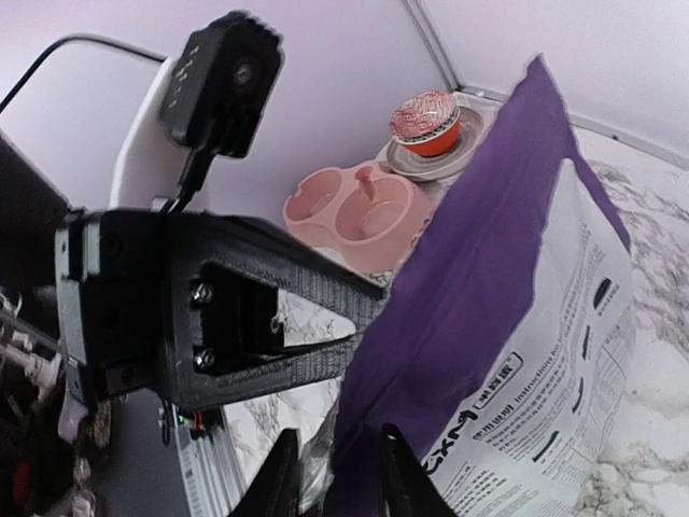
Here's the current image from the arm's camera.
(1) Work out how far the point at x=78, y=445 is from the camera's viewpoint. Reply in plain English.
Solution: The range from the camera to the point at x=78, y=445 is 27.1 inches.
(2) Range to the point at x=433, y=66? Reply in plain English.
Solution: The point at x=433, y=66 is at a depth of 28.0 inches.
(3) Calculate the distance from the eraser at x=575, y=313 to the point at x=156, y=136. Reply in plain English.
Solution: I can't spot any eraser.
